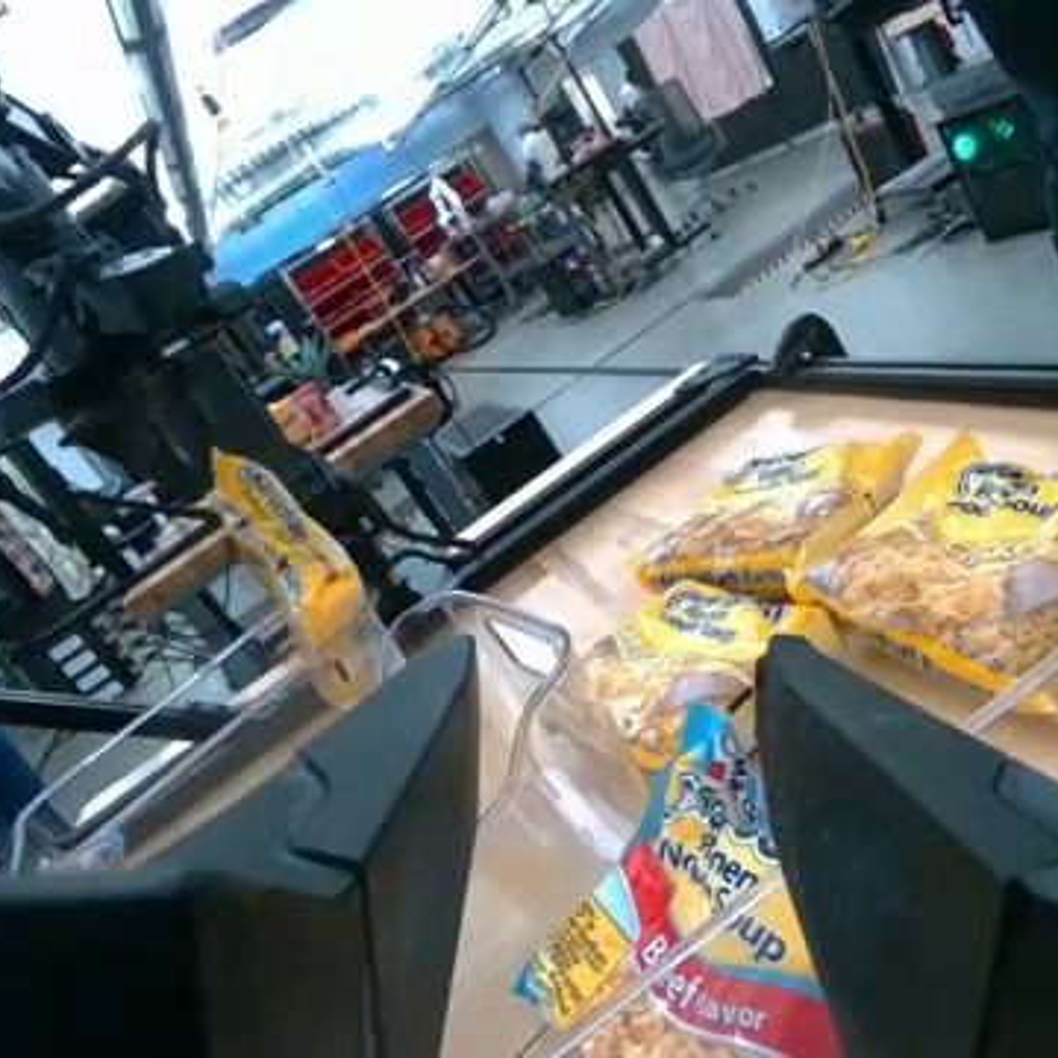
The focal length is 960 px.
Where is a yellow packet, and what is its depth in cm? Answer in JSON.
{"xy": [686, 648], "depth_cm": 43.4}
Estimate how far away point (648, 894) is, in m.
0.300
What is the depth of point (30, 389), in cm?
46.3
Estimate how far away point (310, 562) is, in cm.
50.4
